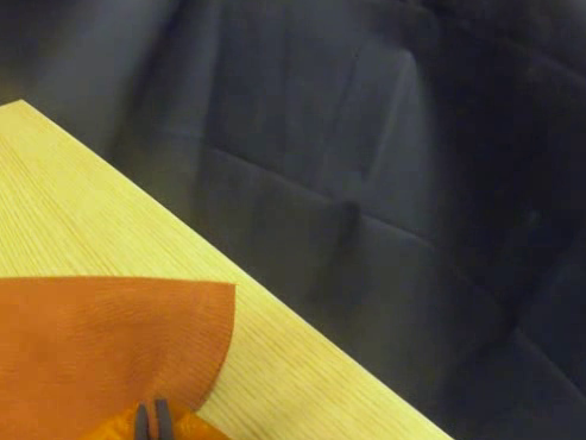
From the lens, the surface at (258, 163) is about 25.8in away.
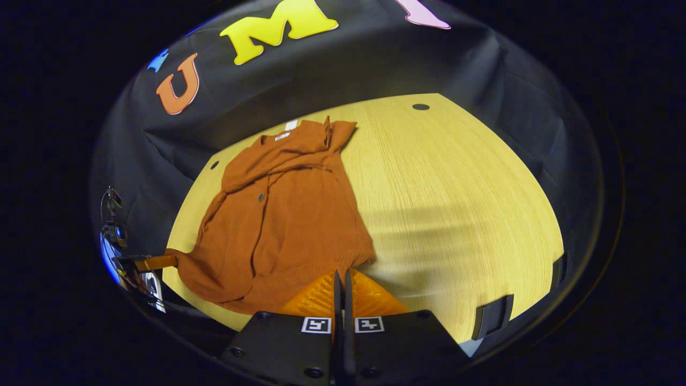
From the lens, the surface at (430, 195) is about 9.7in away.
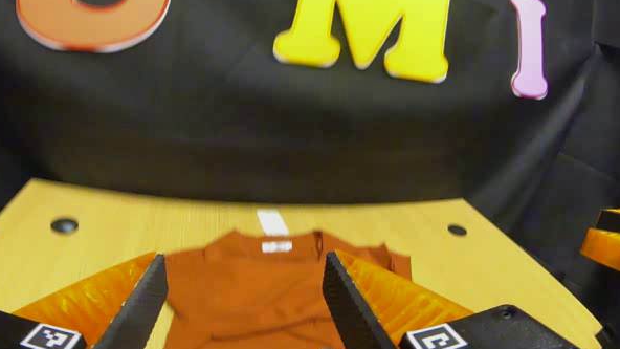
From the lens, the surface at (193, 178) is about 22.0in away.
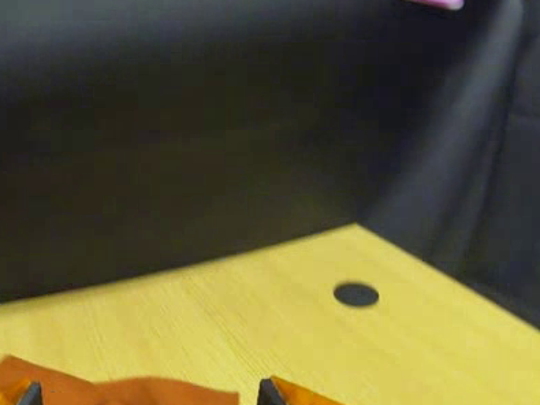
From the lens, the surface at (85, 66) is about 12.6in away.
